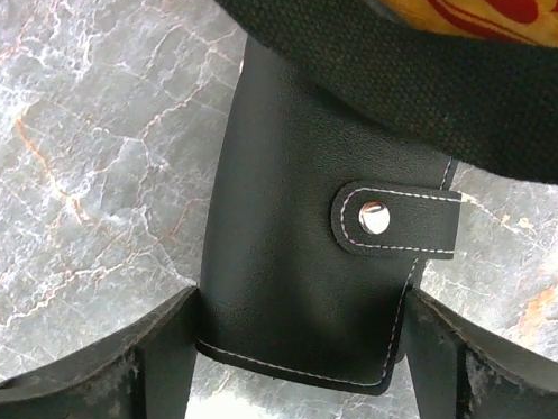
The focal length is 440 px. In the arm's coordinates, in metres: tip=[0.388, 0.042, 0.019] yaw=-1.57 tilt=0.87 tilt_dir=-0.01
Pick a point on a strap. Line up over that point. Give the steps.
Strap: at (519, 110)
Spot straight below the gripper: (300, 298)
Offset right in the picture ≈ 0.050 m
Offset up in the picture ≈ 0.049 m
Picture right, in the arm's axes = (cos(yaw), sin(yaw)) = (cos(-1.57), sin(-1.57)) = (0.001, -1.000)
Picture up, in the arm's axes = (-sin(yaw), cos(yaw)) = (1.000, 0.001)
Move = offset right × picture right + offset up × picture up = 0.050 × (0.001, -1.000) + 0.049 × (1.000, 0.001) = (0.049, -0.050) m
Goal = tip + move = (0.388, 0.042) + (0.049, -0.050) = (0.437, -0.008) m
Distance to move = √(0.049² + (-0.050)²) = 0.070 m
Lined up to begin with (within 0.02 m)? 0.070 ≥ 0.02, so no
